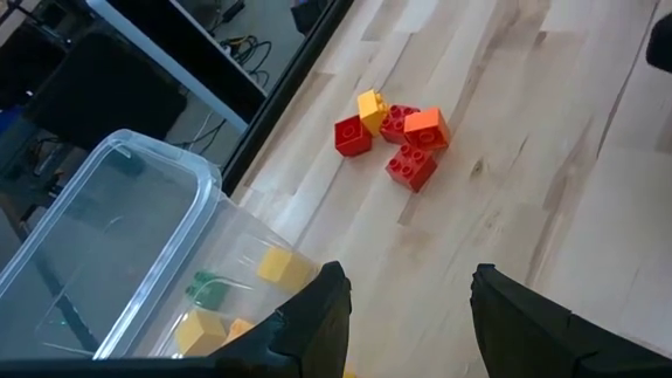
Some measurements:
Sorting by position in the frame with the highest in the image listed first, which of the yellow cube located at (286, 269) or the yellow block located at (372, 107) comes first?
the yellow block
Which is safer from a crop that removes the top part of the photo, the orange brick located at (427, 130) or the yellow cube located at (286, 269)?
the yellow cube
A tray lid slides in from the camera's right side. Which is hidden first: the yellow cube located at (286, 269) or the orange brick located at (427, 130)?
the orange brick
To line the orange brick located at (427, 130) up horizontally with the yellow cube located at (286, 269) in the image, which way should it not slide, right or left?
right
